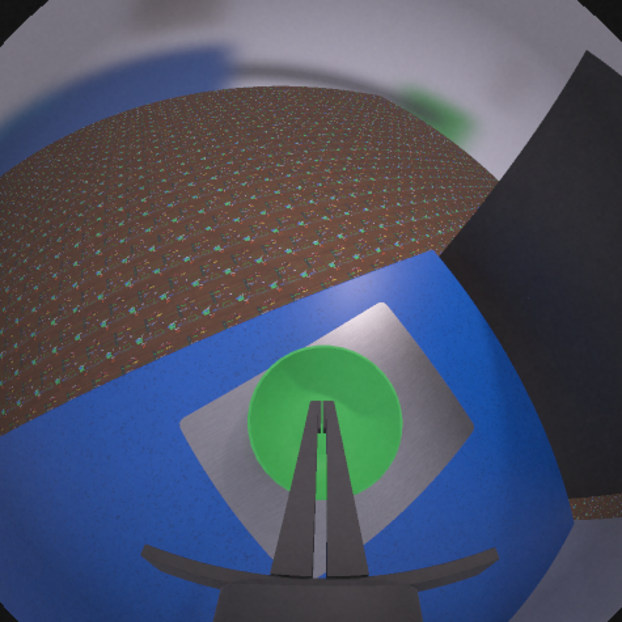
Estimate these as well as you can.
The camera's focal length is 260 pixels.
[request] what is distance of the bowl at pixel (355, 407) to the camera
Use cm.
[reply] 32.1
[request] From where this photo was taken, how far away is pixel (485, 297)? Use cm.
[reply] 54.4
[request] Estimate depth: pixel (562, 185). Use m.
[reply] 0.280
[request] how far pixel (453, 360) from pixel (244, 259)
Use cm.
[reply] 114.4
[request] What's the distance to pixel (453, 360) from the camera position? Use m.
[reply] 0.393
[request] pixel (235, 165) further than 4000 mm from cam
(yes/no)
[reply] no
